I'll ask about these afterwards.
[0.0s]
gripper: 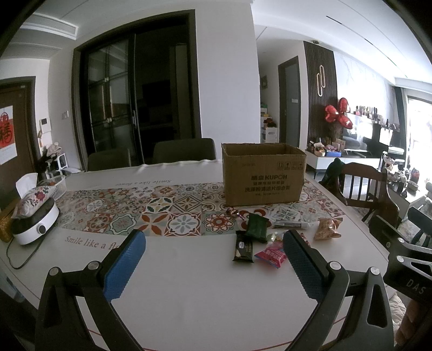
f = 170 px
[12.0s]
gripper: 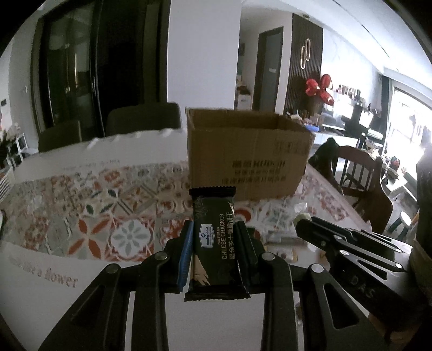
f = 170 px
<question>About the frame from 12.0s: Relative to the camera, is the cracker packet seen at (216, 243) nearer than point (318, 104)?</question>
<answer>Yes.</answer>
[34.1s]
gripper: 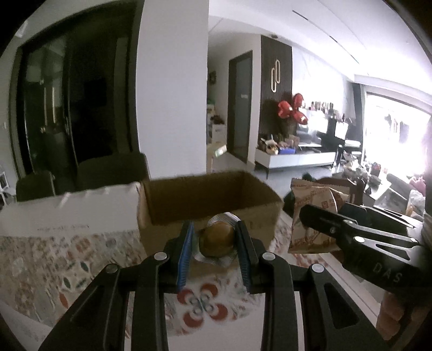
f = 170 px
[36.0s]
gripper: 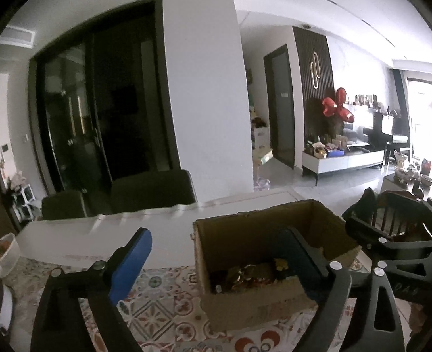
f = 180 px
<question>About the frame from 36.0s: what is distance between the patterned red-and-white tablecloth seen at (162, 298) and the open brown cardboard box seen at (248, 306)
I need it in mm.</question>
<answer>207</answer>
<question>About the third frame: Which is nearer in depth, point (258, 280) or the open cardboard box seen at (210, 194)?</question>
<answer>point (258, 280)</answer>
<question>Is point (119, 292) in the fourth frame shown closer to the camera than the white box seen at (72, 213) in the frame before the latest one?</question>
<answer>Yes.</answer>
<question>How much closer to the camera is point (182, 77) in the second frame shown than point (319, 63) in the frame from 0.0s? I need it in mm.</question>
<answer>625</answer>
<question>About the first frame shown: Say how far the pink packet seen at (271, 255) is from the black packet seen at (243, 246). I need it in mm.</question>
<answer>63</answer>
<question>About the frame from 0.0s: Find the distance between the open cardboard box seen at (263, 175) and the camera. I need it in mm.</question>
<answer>424</answer>
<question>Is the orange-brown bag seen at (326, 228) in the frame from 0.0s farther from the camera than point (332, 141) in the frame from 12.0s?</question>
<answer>No.</answer>
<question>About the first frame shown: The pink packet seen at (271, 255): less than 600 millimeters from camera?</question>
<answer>Yes.</answer>
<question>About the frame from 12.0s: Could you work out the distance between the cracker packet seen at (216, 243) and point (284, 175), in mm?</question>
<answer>243</answer>
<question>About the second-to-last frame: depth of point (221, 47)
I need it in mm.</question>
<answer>2594</answer>
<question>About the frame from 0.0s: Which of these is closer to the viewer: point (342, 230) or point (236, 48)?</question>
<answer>point (342, 230)</answer>
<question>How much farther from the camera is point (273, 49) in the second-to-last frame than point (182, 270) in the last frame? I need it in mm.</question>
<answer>1512</answer>
